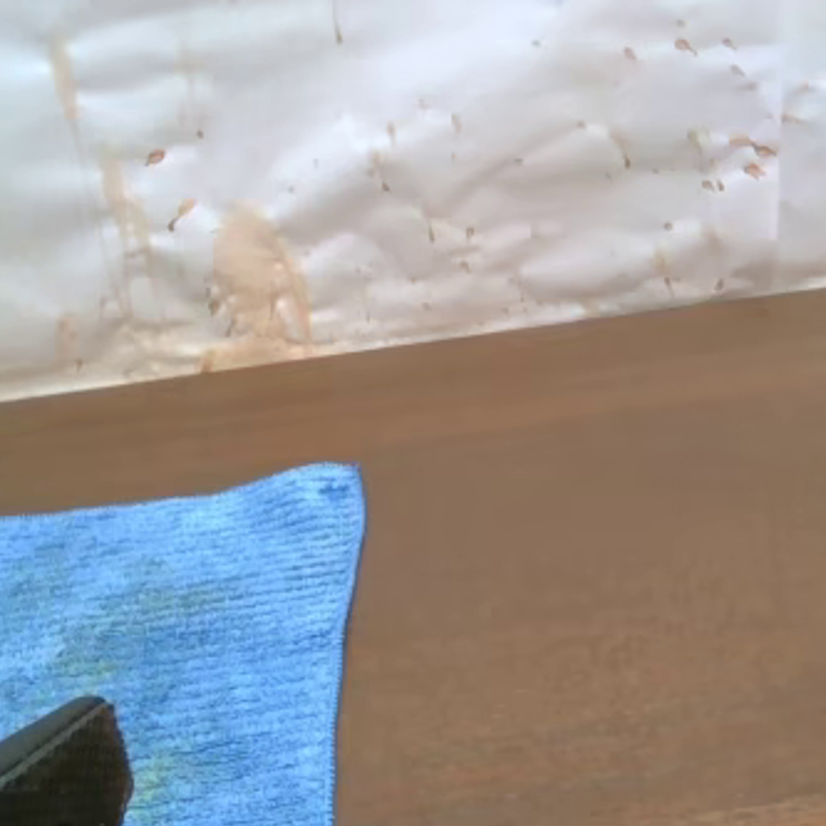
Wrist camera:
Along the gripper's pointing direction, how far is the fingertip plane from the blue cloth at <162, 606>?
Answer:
Around 0.229 m
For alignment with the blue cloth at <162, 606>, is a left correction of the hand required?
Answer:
Yep
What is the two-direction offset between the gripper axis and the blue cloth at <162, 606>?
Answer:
Left: 0.165 m; down: 0.164 m
